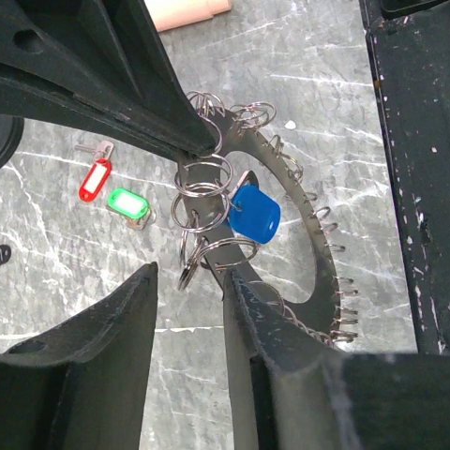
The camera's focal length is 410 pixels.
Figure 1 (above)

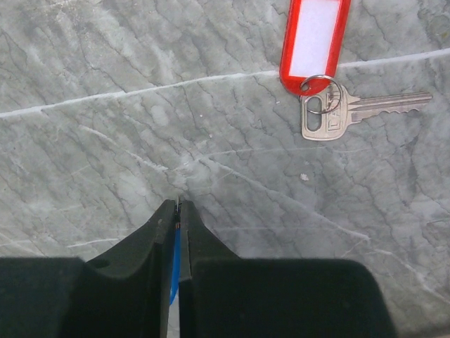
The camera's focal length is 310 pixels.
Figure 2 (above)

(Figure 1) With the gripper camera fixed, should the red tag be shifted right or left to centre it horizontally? right
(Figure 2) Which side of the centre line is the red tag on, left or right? right
